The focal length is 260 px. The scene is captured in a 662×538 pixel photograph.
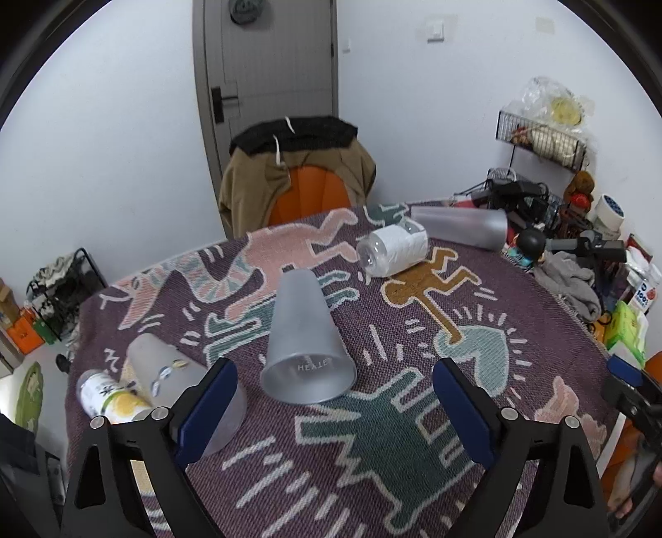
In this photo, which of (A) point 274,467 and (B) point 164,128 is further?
(B) point 164,128

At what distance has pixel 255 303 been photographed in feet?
1.126

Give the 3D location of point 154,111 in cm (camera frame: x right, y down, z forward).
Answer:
(-98.9, -97.0, 88.5)

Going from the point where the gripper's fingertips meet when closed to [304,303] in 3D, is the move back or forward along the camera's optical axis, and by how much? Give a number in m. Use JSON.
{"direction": "forward", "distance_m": 0.123}

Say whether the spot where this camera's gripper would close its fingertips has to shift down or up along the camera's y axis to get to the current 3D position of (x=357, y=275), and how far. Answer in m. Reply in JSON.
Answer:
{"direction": "up", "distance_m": 0.054}

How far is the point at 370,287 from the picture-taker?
363 millimetres

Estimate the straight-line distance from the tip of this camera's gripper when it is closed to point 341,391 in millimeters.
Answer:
139

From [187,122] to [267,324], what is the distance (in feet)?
4.673

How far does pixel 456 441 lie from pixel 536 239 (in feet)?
1.207

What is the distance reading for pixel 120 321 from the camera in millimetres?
305

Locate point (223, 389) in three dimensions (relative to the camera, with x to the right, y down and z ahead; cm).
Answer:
(-4.6, 4.3, 9.4)

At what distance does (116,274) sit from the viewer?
4.257 feet

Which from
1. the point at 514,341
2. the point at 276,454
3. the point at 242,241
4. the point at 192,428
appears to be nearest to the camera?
the point at 192,428

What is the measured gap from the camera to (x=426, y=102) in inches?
32.36

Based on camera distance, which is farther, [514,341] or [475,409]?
[514,341]

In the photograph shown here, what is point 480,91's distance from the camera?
1.909 ft

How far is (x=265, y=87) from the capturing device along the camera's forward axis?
111.8 cm

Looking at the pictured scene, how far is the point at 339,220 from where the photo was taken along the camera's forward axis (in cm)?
45.1

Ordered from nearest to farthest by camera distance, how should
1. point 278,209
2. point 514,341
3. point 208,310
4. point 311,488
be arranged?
point 311,488 → point 514,341 → point 208,310 → point 278,209

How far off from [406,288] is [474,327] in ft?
0.376

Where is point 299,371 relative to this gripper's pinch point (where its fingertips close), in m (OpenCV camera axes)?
(-0.037, 0.057, 0.134)

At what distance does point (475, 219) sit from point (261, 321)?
1.297 ft

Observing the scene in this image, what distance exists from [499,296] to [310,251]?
321mm

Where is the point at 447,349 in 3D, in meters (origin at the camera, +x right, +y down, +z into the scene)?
(0.138, 0.076, 0.282)

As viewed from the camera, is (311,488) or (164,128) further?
(164,128)

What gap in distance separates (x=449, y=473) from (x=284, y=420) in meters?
0.173

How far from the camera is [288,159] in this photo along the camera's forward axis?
0.865m
